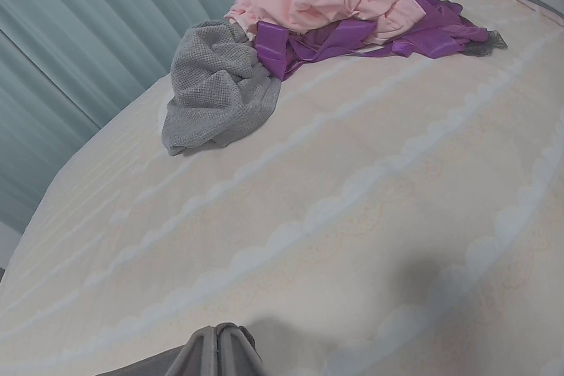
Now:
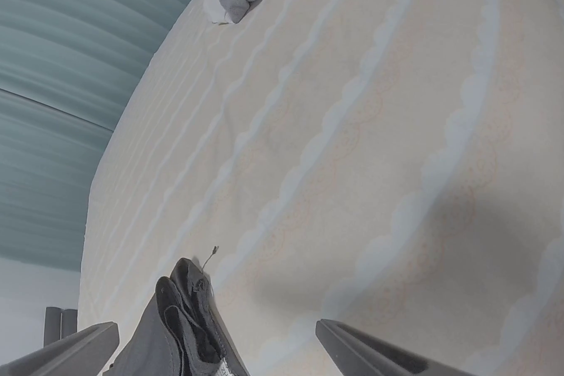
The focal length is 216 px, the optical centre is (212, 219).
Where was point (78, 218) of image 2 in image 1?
[41, 191]
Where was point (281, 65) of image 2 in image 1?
[111, 319]
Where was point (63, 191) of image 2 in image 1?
[35, 161]
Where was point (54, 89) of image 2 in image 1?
[60, 65]
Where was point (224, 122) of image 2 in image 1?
[73, 313]
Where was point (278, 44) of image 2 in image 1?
[132, 281]
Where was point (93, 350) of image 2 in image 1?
on the gripper
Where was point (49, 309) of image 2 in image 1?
out of view
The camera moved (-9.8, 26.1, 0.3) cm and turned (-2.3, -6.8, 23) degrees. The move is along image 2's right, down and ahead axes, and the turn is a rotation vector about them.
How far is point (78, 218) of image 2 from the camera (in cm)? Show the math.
In image 1: (41, 191)
Lens distortion: too large to triangulate
Depth: about 173.2 cm
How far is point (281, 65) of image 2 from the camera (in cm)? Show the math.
In image 1: (111, 319)
Lens distortion: too large to triangulate
Depth: about 18.3 cm
